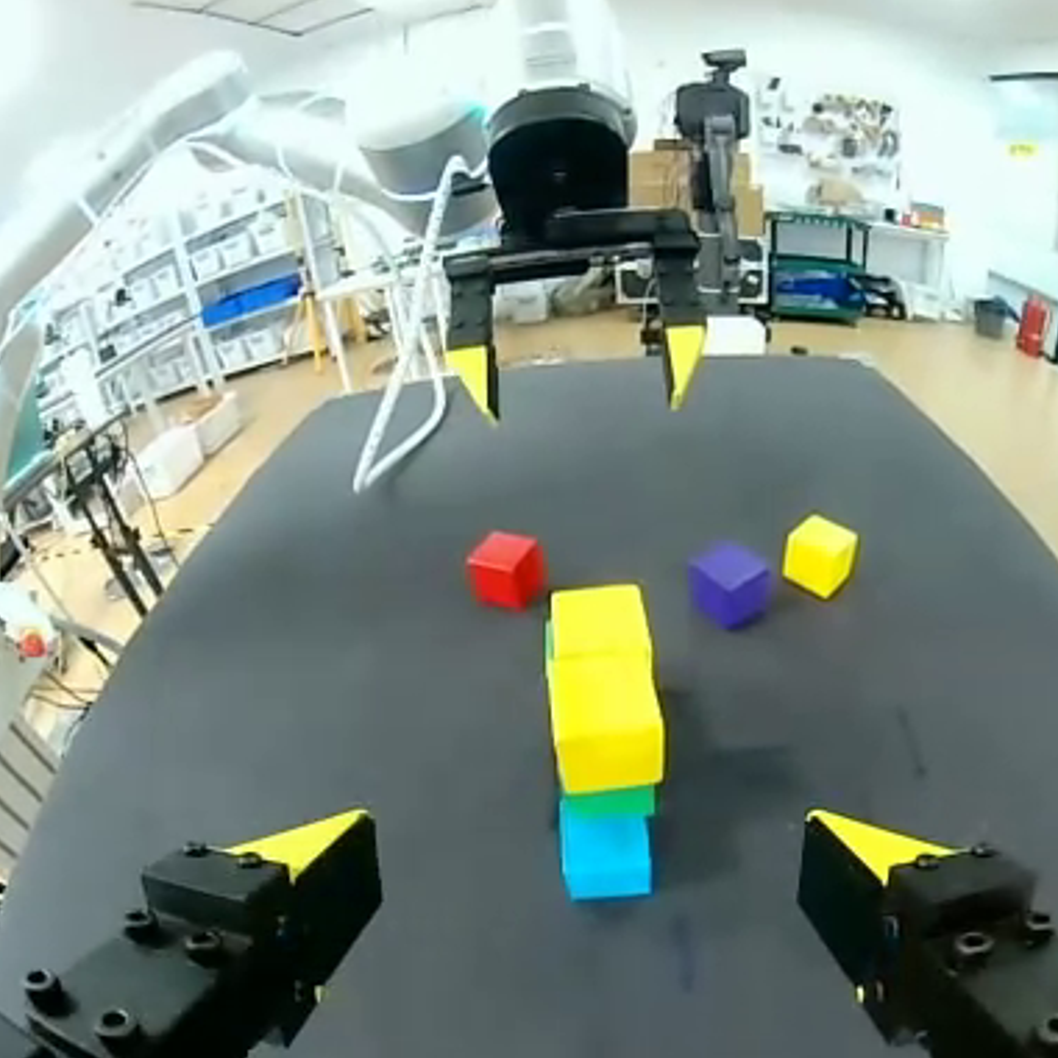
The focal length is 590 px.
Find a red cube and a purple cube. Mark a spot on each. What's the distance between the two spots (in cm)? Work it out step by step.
Red cube: at (510, 563), depth ≈ 31.4 cm
Purple cube: at (733, 580), depth ≈ 29.5 cm
Difference in the image plane ≈ 11.7 cm
Depth difference = 31.4 - 29.5 = 1.9 cm
Distance = sqrt(difference in the image plane^2 + depth difference^2) = sqrt(11.7^2 + 1.9^2) = 11.9 cm
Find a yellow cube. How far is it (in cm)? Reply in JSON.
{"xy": [819, 549], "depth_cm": 30.9}
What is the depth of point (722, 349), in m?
2.331
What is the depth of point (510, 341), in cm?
333.3
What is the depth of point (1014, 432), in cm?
217.1
